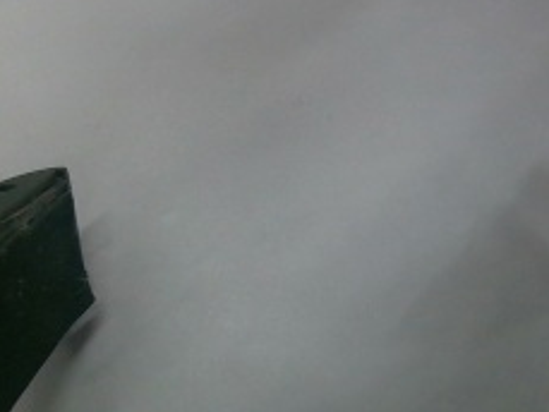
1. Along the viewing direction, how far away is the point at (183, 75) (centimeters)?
11.6 cm
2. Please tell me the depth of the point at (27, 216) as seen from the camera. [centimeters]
7.2 cm
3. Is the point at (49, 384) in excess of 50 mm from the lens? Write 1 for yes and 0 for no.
1
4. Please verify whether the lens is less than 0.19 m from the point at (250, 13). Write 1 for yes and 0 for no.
1
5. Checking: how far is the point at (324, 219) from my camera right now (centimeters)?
10.2 cm
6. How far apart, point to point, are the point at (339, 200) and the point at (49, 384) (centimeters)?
6.2 cm
